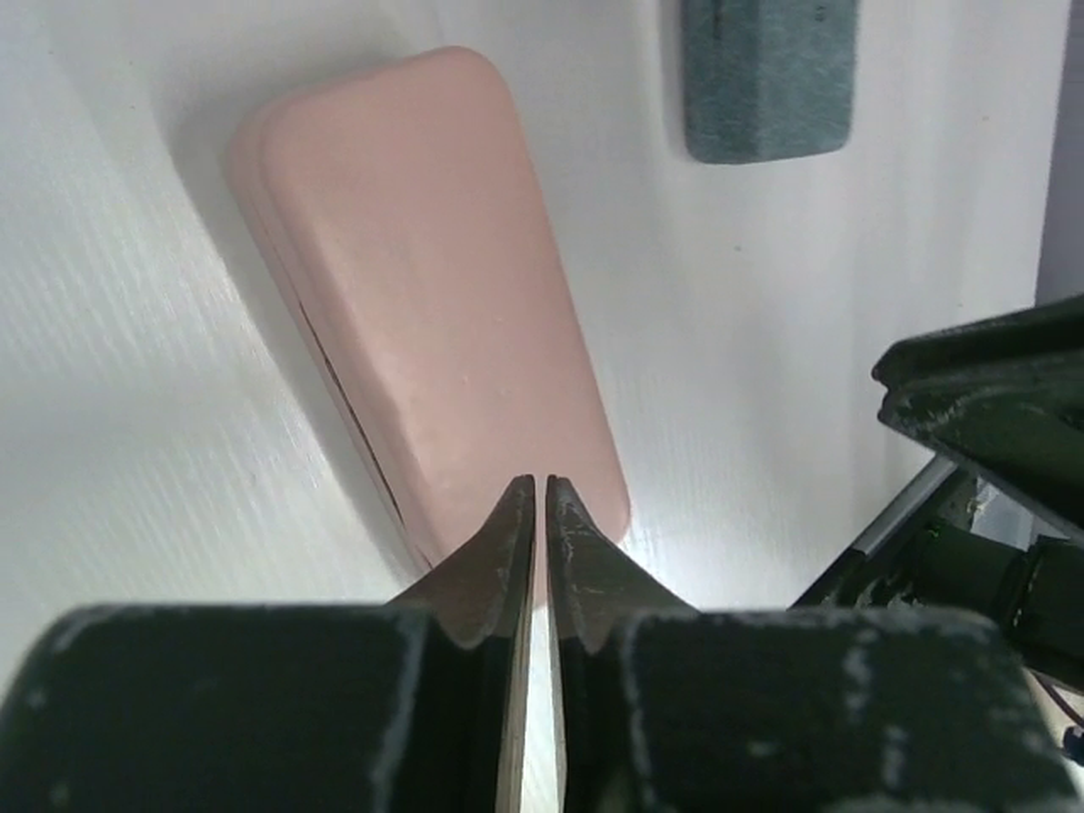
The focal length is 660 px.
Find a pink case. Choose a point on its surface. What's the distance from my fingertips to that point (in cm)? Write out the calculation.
Where the fingertips would meet: pixel (536, 483), depth ≈ 14.9 cm
Pink case: pixel (385, 187), depth ≈ 15.4 cm
Forward = object depth − fingertip depth = 15.4 − 14.9 = 0.5 cm
Right of the fingertips ≈ -3.5 cm
Down from the fingertips ≈ -6.9 cm
Distance = √(forward² + right² + down²) = √(0.5² + (-3.5)² + (-6.9)²) = 7.8 cm
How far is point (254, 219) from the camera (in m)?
0.156
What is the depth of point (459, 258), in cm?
17.0
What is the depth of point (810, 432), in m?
0.361
